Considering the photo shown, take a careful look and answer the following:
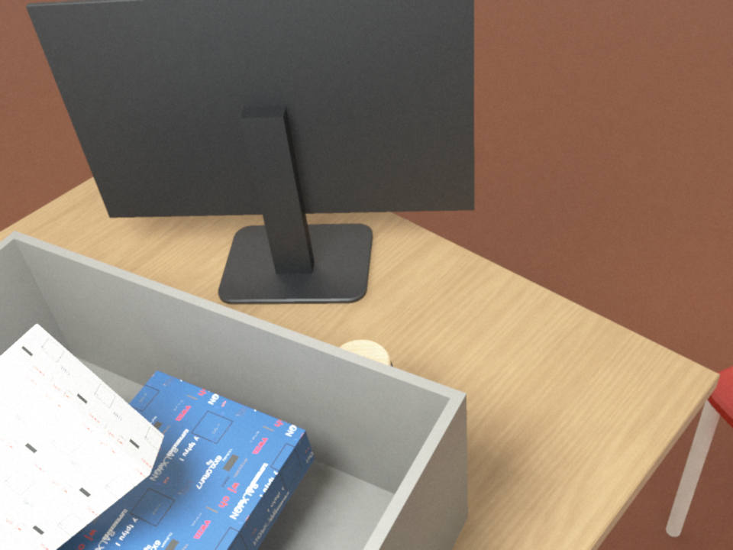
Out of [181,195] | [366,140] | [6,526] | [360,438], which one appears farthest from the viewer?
[181,195]

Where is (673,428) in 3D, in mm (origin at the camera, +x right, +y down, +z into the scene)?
(363, 182, 968)

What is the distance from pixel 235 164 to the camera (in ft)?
3.65

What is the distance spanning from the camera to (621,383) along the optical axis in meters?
1.02

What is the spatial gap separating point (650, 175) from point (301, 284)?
5.411 ft

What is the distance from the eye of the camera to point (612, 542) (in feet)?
5.42

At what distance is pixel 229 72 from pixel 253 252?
322 millimetres

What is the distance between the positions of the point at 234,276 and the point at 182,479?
1.451ft

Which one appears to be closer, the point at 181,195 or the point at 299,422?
the point at 299,422

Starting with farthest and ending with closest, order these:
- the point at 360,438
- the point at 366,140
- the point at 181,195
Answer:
the point at 181,195 → the point at 366,140 → the point at 360,438

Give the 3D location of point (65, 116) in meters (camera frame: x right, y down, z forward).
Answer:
(-1.128, -0.593, 3.065)

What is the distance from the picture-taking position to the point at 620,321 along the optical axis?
6.818ft

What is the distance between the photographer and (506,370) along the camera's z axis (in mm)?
1054

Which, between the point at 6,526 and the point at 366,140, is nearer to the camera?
the point at 6,526

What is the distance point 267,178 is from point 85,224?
430mm

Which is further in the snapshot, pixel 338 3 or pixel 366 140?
pixel 366 140

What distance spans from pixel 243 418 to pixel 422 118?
17.32 inches

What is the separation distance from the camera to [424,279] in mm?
1189

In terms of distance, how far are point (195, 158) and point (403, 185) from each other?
285 mm

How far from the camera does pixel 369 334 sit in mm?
1121

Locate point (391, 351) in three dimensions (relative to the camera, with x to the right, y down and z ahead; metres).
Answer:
(0.033, 0.103, 1.095)

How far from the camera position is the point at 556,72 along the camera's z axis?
2.98 m

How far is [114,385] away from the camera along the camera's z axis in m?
1.09
